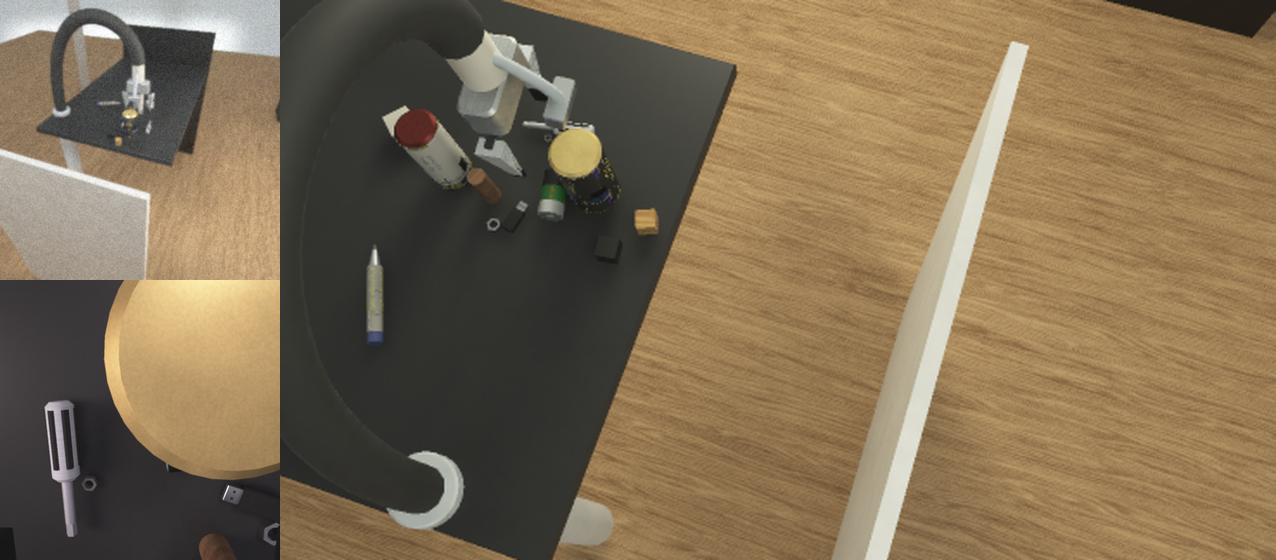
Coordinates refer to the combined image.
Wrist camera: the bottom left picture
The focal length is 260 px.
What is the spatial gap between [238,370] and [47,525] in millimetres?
194

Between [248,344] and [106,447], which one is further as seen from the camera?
[106,447]

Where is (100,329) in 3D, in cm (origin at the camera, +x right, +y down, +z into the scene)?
(-2.7, -6.1, 17.8)

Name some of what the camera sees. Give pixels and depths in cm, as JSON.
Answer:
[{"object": "can", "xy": [225, 368], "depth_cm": 6.2}, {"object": "nut", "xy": [88, 487], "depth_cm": 19.4}, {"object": "screwdriver", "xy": [63, 454], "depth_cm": 17.4}]

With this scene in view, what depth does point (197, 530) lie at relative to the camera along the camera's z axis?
0.202m

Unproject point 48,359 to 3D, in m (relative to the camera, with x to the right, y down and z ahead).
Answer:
(-0.063, -0.042, 0.182)

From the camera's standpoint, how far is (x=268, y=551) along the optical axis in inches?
8.02

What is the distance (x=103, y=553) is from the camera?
20.6 centimetres

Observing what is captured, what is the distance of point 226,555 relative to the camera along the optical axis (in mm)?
177

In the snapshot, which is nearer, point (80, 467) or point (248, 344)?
point (248, 344)

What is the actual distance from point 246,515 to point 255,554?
0.034 meters

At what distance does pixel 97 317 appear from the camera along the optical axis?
0.177 metres

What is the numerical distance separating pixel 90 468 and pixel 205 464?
142 millimetres

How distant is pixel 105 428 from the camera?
190mm

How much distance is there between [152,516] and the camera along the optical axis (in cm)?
20.0

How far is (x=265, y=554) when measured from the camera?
204 mm

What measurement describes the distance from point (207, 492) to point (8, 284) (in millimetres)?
200
